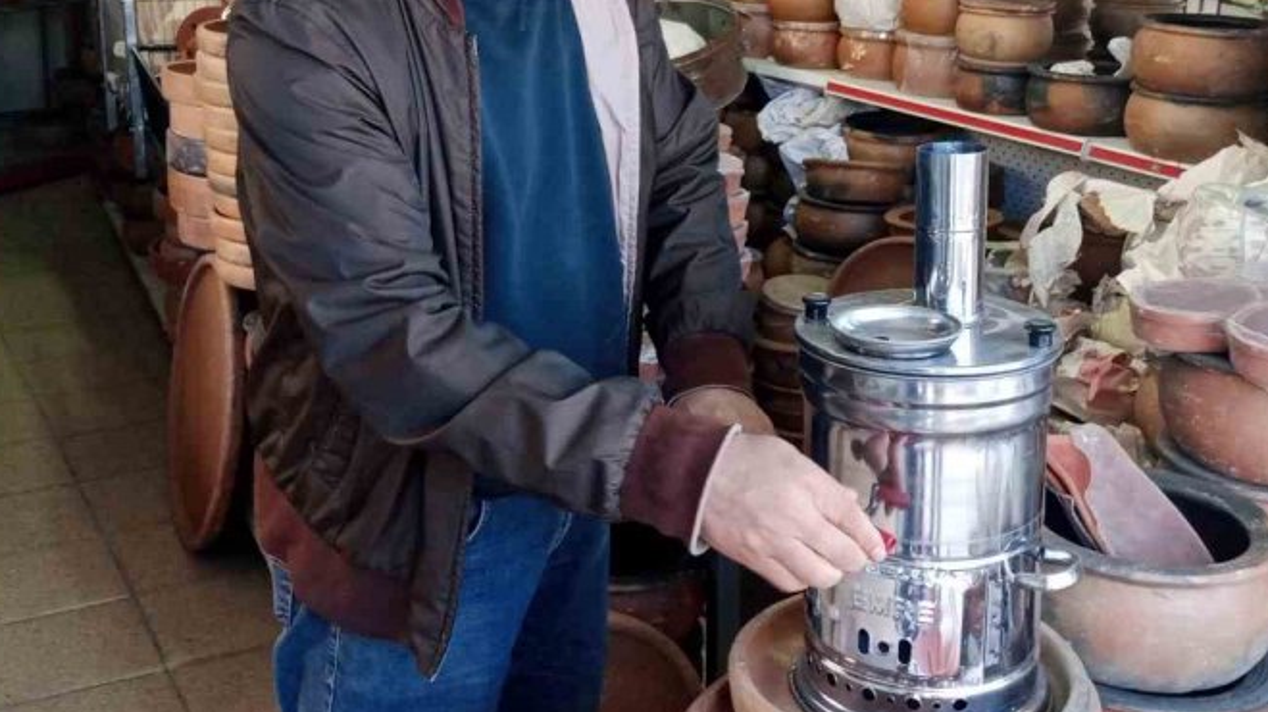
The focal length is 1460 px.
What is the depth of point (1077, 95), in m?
3.314
